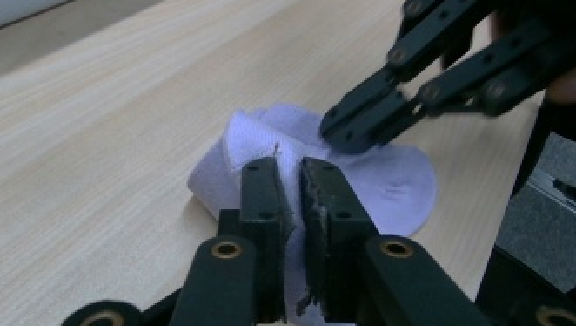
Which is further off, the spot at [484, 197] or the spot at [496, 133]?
The spot at [496, 133]
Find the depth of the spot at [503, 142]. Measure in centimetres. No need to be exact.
About 26 centimetres
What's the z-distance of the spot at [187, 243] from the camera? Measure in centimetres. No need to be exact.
About 16 centimetres
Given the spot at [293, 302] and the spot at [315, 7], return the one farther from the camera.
The spot at [315, 7]
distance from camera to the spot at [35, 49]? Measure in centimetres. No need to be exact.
About 19 centimetres
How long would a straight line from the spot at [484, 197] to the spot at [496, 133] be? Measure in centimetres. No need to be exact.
About 6 centimetres
